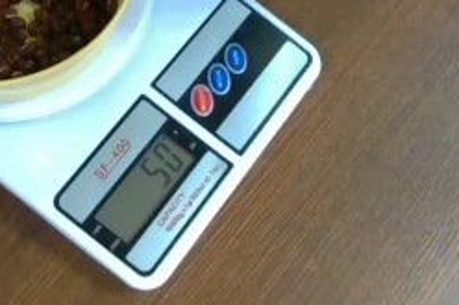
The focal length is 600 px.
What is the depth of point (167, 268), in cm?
27.3
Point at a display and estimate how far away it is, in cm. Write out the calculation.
Location: (158, 170)
Endpoints: (111, 231), (179, 145)
Apparent size = sqrt((179 - 111)^2 + (231 - 145)^2) = 110 px
Real size: about 5.1 cm
Distance = focal length * real size / apparent size = 600 * 5.1 / 110 = 27.8 cm
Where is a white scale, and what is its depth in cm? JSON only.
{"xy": [124, 152], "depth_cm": 28.3}
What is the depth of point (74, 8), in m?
0.281
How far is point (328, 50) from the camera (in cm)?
33.2
